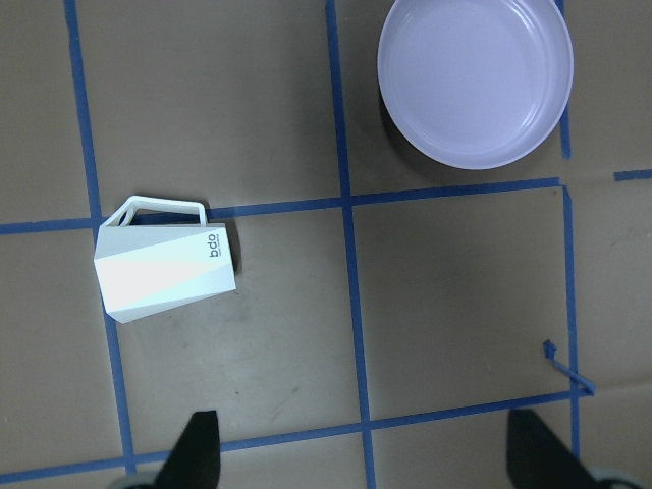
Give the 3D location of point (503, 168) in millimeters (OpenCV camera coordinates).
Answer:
(183, -79, 498)

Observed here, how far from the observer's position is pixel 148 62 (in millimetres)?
434

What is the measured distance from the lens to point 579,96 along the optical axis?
504 mm

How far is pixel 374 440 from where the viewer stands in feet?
1.65

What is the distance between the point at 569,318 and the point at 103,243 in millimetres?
482

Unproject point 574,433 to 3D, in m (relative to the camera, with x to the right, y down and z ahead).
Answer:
(0.280, 0.219, 0.541)

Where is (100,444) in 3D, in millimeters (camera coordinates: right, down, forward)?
(-225, 197, 459)

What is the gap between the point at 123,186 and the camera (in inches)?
17.35

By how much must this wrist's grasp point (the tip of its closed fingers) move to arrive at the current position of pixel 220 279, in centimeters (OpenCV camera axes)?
(-10.6, -2.8, 24.3)

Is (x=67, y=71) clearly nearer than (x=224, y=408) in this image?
Yes

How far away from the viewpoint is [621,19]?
504 mm

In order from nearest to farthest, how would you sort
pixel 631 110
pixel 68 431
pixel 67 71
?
pixel 67 71 → pixel 68 431 → pixel 631 110

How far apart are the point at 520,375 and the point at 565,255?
5.61 inches

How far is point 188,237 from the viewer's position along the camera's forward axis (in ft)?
1.29

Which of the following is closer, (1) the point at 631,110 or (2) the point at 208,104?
(2) the point at 208,104

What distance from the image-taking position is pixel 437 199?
1.606ft

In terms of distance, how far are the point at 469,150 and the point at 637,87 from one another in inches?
8.27

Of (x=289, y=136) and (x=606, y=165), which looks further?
(x=606, y=165)

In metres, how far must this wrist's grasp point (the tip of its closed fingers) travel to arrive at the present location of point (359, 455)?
0.38

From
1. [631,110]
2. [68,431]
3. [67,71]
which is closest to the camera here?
[67,71]

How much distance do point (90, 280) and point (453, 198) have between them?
1.207ft

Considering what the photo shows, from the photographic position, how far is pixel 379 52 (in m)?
0.44

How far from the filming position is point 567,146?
0.51m

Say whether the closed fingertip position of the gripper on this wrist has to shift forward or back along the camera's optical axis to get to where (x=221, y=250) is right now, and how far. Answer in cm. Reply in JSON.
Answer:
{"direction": "forward", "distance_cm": 23.9}

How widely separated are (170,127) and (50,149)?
10.8cm

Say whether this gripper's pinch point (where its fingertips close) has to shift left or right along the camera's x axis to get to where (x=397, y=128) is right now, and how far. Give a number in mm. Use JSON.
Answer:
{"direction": "right", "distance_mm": 56}

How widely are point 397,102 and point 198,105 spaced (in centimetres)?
19.2
